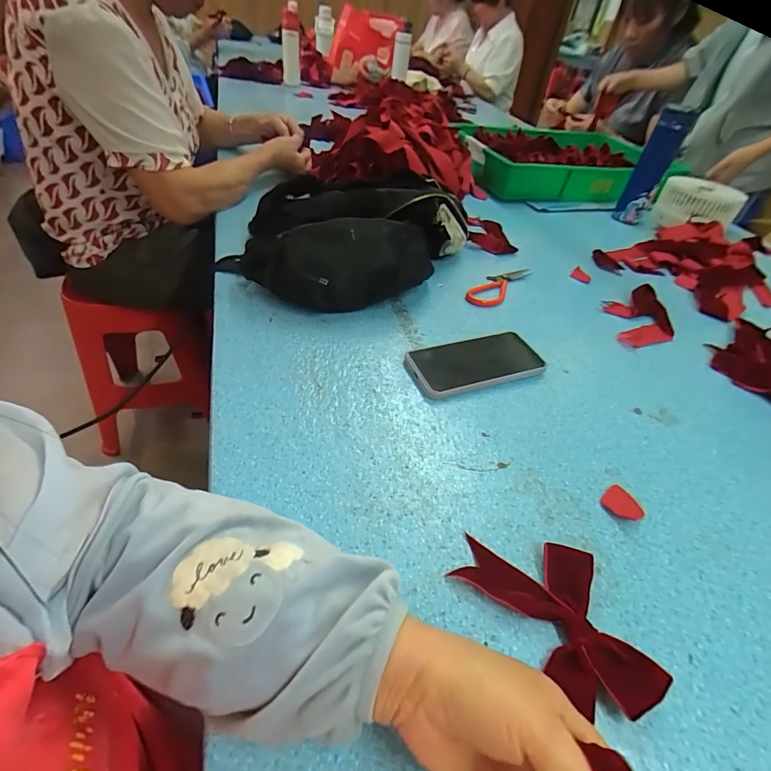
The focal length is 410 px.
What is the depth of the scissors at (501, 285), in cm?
65.2
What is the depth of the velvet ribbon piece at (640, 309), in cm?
62.7
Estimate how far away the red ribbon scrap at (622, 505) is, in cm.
37.7
